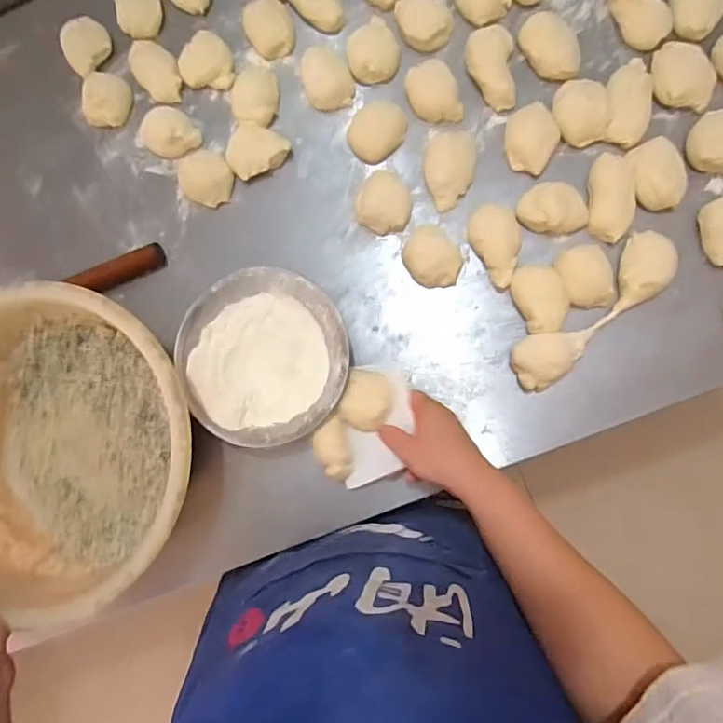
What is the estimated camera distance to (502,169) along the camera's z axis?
59.2 centimetres

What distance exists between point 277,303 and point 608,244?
37.1 centimetres

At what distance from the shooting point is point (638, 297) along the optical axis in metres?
0.540

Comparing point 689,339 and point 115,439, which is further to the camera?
point 115,439

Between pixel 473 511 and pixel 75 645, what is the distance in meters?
1.046

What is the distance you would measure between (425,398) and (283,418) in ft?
0.526

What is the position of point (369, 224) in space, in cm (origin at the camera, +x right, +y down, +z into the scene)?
(0.9, -15.7, 59.2)

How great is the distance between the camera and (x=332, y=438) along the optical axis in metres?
0.565

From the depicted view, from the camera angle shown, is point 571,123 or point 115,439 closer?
point 571,123

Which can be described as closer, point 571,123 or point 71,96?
point 571,123

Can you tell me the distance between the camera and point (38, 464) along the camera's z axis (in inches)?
24.77

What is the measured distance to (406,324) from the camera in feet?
1.934

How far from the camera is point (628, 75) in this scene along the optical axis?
55.7cm

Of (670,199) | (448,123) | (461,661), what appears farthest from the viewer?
(448,123)

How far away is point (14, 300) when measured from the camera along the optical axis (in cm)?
53.5

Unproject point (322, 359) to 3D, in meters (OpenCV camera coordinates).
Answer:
(-0.044, -0.003, 0.593)

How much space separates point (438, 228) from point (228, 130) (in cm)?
28.1

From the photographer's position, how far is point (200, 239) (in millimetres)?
634

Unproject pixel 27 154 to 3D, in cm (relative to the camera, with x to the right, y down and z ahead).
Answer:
(-41.7, -25.9, 64.8)

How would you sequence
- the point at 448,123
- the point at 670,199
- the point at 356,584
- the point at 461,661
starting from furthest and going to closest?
1. the point at 448,123
2. the point at 670,199
3. the point at 356,584
4. the point at 461,661

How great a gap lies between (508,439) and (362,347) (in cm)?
19.1

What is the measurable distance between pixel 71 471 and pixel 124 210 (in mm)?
326

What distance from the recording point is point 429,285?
0.579 meters
